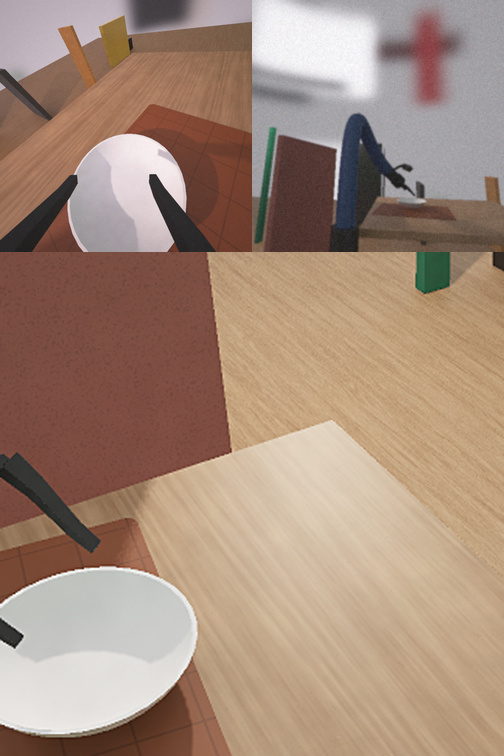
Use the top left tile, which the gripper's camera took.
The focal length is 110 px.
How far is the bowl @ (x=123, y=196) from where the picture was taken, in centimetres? ~16.2 cm
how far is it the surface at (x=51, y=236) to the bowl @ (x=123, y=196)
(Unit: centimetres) ~10.9 cm
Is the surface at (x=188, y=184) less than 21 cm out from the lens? yes
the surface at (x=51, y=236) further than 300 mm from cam no
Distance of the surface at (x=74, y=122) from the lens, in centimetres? ~30.1 cm
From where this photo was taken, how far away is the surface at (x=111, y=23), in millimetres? ~2149 mm
